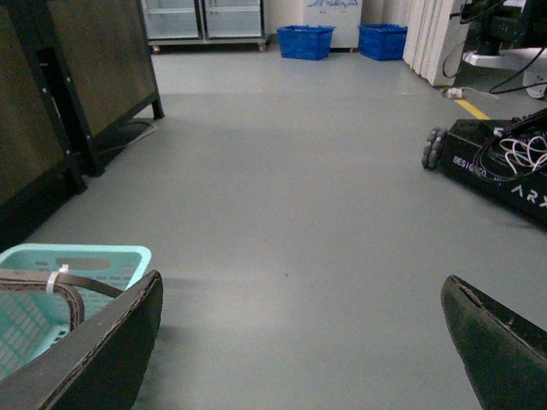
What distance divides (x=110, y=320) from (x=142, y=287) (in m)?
0.013

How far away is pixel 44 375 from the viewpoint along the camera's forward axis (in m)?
0.061

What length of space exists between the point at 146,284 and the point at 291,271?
784 millimetres

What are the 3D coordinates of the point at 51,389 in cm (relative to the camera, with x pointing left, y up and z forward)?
(3.8, -3.1, 5.8)

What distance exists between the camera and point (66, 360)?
0.211 ft

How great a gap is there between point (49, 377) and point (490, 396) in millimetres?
95

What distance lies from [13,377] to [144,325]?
2.8cm

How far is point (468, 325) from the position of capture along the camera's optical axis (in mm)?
86

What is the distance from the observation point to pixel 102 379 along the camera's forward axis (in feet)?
0.230

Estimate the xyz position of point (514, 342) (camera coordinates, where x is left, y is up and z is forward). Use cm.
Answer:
(-5.2, -2.9, 7.3)

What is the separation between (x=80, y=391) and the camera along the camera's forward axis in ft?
0.210

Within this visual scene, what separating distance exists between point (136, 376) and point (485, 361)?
0.281 ft

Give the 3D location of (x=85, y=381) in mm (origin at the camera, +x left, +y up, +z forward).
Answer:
(36, -33, 65)

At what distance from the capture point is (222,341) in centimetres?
69.9

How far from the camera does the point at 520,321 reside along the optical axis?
0.252 ft

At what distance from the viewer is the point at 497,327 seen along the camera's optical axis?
0.077 metres

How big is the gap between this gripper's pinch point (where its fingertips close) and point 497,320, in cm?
4.9

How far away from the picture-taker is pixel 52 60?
1.093m
